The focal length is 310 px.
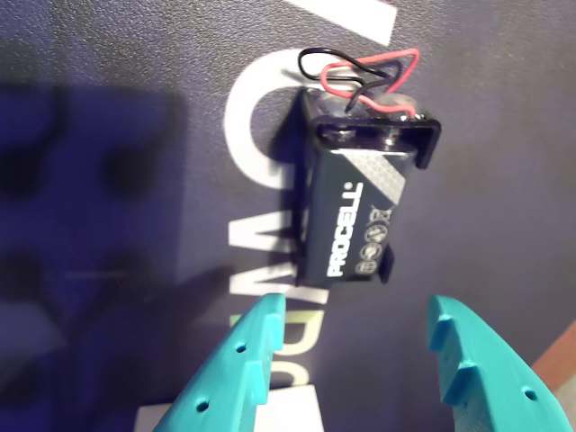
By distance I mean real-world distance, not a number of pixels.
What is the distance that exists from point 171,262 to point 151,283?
1.6 centimetres

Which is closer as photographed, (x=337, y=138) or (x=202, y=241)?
(x=337, y=138)

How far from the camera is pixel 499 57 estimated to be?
0.12 meters

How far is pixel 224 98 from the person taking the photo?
0.12 metres

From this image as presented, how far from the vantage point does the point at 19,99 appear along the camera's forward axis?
10.6 cm

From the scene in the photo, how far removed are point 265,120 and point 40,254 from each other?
113mm

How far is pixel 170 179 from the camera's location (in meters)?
0.13

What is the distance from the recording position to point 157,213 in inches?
5.29

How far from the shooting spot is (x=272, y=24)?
0.10 m

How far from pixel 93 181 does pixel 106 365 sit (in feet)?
0.37

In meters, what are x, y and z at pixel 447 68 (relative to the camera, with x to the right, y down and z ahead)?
(0.070, -0.064, 0.119)

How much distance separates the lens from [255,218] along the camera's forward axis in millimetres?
141

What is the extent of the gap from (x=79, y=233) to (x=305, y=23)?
12.0cm

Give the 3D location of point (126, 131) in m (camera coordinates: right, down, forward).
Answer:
(-0.051, -0.039, 0.116)

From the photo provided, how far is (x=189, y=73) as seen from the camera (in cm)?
10.9

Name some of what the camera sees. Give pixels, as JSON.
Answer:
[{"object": "small black rectangular battery pack", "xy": [355, 217]}]
